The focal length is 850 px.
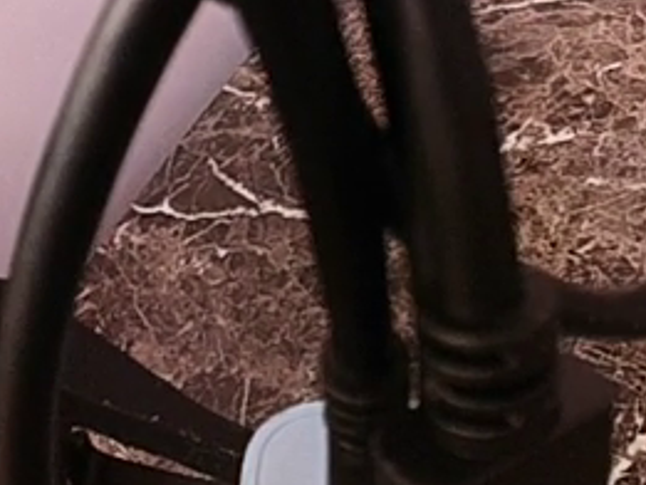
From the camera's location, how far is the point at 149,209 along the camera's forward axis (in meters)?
0.607

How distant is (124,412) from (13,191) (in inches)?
19.70

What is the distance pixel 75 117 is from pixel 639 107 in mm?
417

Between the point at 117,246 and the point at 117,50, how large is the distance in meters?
0.570

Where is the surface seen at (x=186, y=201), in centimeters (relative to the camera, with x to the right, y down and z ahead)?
(-9.5, -2.8, 58.7)

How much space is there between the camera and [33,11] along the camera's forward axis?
0.589 m

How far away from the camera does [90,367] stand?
153mm

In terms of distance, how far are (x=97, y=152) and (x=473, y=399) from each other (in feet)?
0.095

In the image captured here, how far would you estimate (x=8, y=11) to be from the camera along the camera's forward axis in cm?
57.5

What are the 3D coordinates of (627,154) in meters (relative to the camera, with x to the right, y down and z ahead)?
(0.153, -0.044, 0.406)

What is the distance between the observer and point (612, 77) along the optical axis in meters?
0.443

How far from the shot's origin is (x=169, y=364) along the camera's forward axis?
1.621ft

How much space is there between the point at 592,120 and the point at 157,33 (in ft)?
1.372

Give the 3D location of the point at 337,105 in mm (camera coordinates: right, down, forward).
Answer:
(1, -8, 51)

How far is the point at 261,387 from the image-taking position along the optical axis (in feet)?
1.458

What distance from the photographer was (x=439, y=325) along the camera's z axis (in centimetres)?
5.4

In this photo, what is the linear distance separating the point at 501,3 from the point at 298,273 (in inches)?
8.86

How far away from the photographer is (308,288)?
1.545ft
